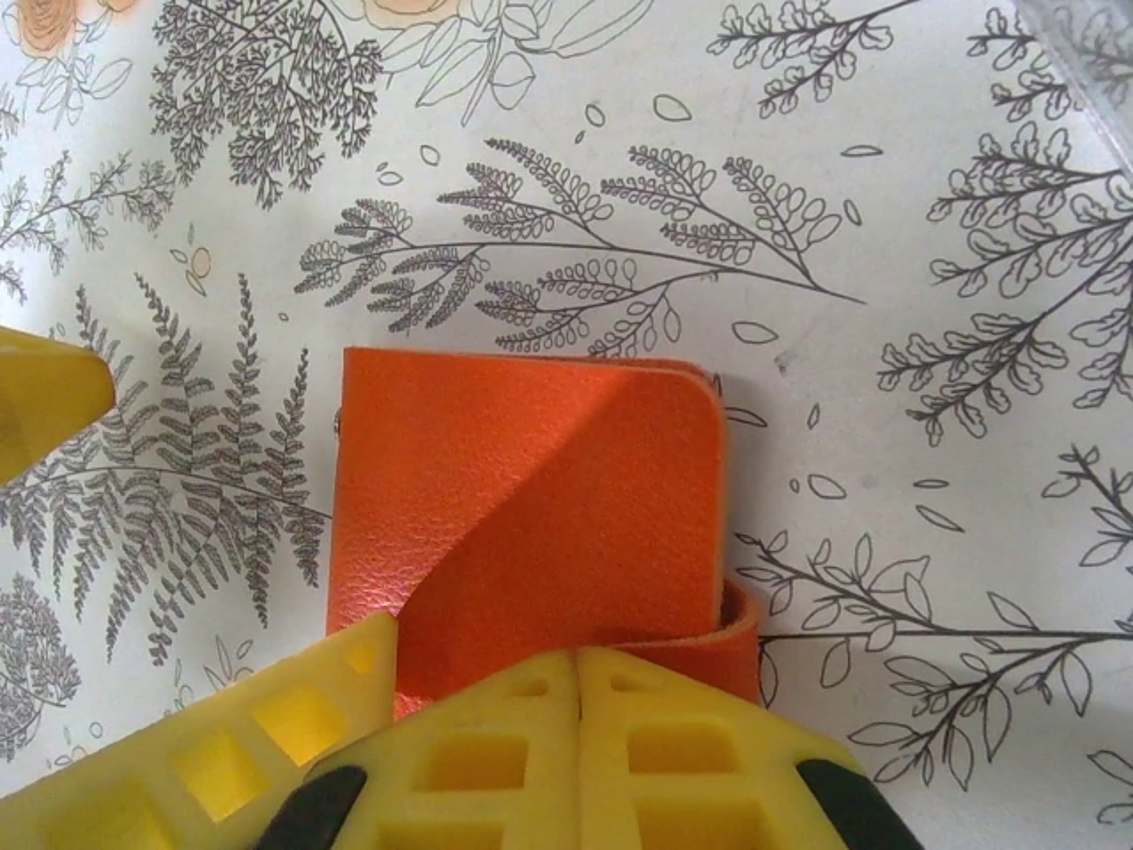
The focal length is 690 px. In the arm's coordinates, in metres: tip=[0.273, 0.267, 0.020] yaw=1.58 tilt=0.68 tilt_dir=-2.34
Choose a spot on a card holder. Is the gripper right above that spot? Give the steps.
Card holder: pixel (533, 498)
Where the gripper would land: (619, 662)
Offset right in the picture ~ -0.006 m
Offset up in the picture ~ 0.026 m
Picture right, in the arm's axes = (cos(yaw), sin(yaw)) = (cos(1.58), sin(1.58)) = (-0.009, 1.000)
Picture up, in the arm's axes = (-sin(yaw), cos(yaw)) = (-1.000, -0.009)
Move = offset right * picture right + offset up * picture up = -0.006 * (-0.009, 1.000) + 0.026 * (-1.000, -0.009) = (-0.026, -0.006) m
New position = tip + move = (0.273, 0.267) + (-0.026, -0.006) = (0.247, 0.261) m
Distance to move = sqrt((-0.026)**2 + (-0.006)**2) = 0.027 m
Lined up (within 0.02 m)? 0.027 >= 0.02, so no
